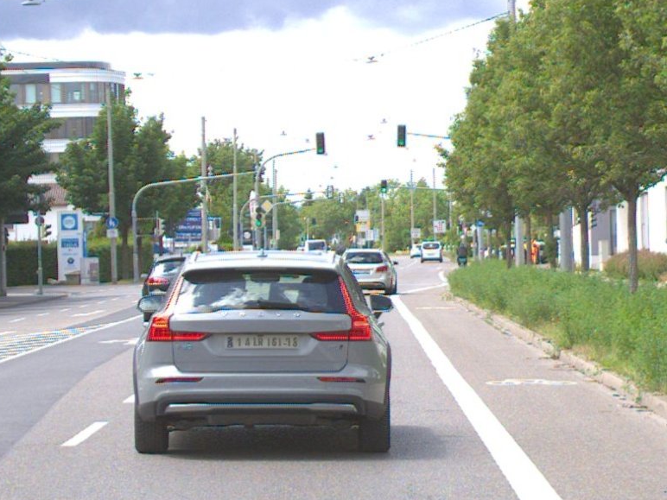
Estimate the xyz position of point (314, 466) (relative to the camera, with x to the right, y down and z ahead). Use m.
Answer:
(-0.13, 1.49, 20.42)

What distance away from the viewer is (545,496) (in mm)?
18209

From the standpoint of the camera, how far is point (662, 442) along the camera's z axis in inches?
914

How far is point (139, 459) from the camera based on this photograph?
69.8 ft

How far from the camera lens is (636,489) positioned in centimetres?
1869

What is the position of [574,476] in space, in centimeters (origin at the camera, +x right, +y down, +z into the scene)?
(160, 150, 1964)

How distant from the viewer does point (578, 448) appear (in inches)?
891

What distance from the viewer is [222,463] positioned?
820 inches

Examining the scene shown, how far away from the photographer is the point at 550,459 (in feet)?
69.8

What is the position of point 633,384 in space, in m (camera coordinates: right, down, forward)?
(3.20, 1.42, 31.42)

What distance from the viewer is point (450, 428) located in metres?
25.1

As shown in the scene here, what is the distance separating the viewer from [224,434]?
824 inches
